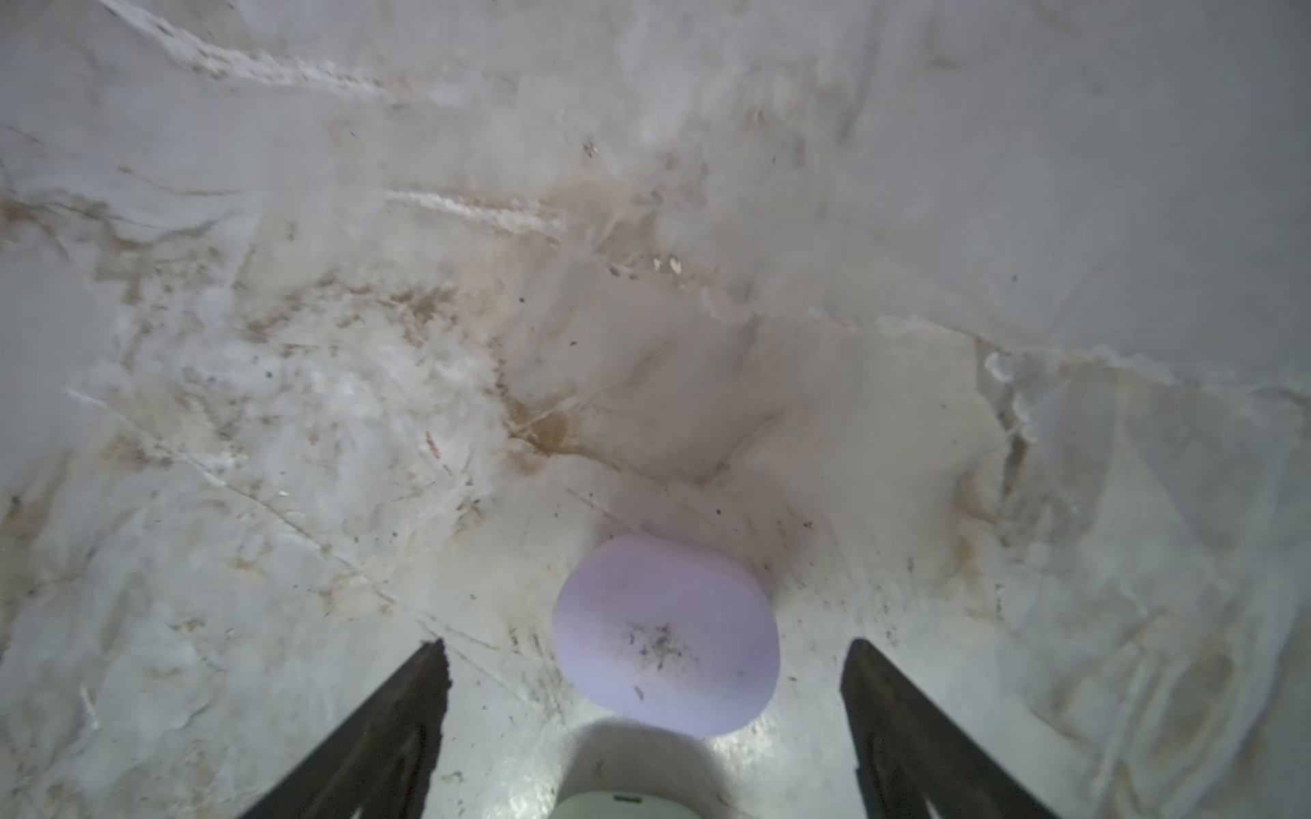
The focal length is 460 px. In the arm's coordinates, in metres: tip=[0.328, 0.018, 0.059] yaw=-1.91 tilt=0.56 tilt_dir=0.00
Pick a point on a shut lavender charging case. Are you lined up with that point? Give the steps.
Shut lavender charging case: at (663, 635)
Spot straight below the gripper: (657, 628)
Gap right in the picture: about 0.002 m
Gap up in the picture: about -0.002 m
Picture right, in the arm's axes = (cos(yaw), sin(yaw)) = (cos(-1.91), sin(-1.91)) = (-0.333, -0.943)
Picture up, in the arm's axes = (-sin(yaw), cos(yaw)) = (0.943, -0.333)
Move = gap right * picture right + gap up * picture up = 0.002 * (-0.333, -0.943) + (-0.002) * (0.943, -0.333) = (-0.003, -0.001) m
Goal = tip + move = (0.328, 0.018) + (-0.003, -0.001) = (0.325, 0.017) m
Length of the move = sqrt((-0.003)^2 + (-0.001)^2) = 0.003 m
Lined up (within 0.02 m)? 0.003 < 0.02, so yes
